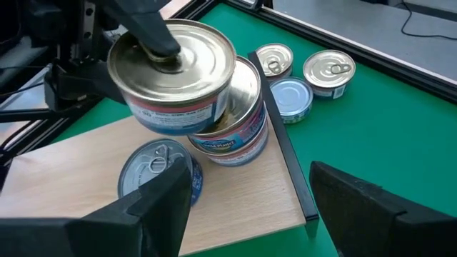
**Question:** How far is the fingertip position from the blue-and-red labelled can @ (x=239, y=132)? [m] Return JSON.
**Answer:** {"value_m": 0.083}

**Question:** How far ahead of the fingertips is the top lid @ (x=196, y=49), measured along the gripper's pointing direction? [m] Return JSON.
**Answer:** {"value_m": 0.076}

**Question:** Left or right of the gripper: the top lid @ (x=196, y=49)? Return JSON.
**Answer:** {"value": "left"}

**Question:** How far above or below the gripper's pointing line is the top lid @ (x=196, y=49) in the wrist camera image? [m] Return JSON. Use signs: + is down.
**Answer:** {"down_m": -0.051}

